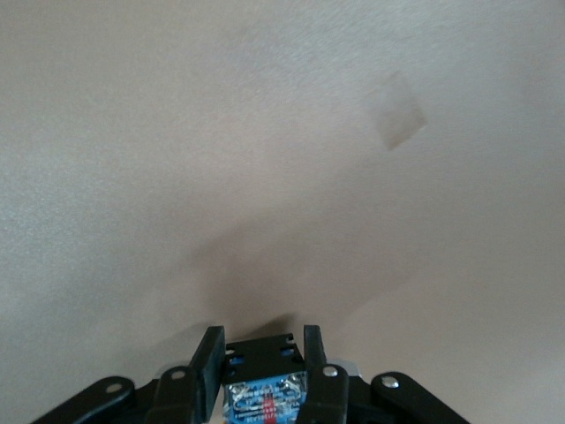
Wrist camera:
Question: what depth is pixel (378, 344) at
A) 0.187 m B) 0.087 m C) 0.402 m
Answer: A)

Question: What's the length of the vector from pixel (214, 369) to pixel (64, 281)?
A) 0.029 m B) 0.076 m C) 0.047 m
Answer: B)

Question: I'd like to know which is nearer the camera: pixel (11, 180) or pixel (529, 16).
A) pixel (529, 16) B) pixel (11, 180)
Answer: B)

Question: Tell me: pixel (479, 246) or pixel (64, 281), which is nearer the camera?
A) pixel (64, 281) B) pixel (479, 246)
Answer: A)

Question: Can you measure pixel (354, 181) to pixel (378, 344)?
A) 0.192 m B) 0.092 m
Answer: B)

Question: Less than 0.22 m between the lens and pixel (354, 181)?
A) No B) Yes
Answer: B)

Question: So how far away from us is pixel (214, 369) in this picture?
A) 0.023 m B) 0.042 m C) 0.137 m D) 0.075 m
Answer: C)

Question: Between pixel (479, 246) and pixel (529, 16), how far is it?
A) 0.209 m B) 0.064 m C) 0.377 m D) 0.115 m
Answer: D)

